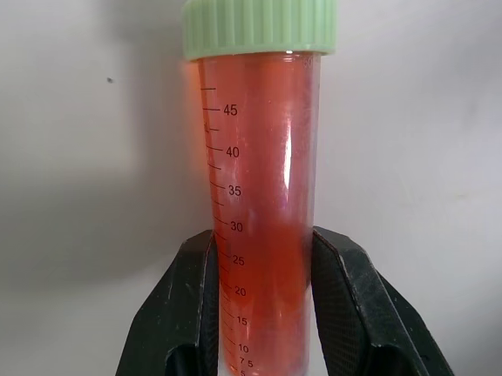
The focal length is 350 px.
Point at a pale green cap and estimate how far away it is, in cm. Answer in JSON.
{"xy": [220, 26], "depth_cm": 7.0}
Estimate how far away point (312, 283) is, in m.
0.10
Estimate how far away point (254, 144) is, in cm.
8.0
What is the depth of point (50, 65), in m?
0.09
